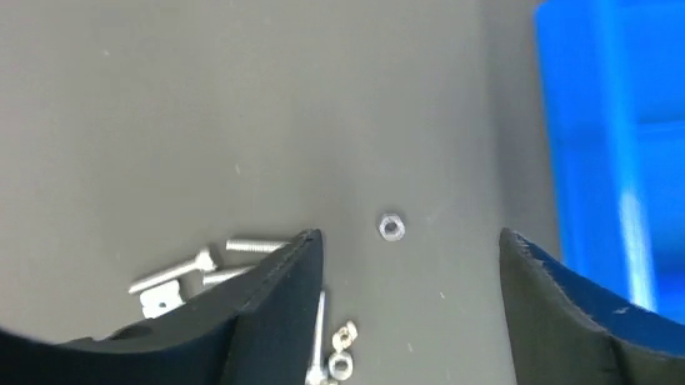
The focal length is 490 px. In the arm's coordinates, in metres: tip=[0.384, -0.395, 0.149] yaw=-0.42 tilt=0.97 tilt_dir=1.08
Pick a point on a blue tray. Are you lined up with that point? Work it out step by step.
Blue tray: at (670, 30)
Spot straight below the gripper: (388, 234)
Error right in the picture ~ 0.168 m
Error up in the picture ~ 0.121 m
Picture right, in the arm's axes = (cos(yaw), sin(yaw)) = (cos(-0.42), sin(-0.42)) = (0.913, -0.408)
Picture up, in the arm's axes = (-sin(yaw), cos(yaw)) = (0.408, 0.913)
Move = error right * picture right + error up * picture up = 0.168 * (0.913, -0.408) + 0.121 * (0.408, 0.913) = (0.203, 0.042) m
New position = tip + move = (0.384, -0.395) + (0.203, 0.042) = (0.587, -0.353) m
Length of the move = sqrt(0.203**2 + 0.042**2) = 0.207 m
Lined up (within 0.02 m)? 0.207 >= 0.02, so no
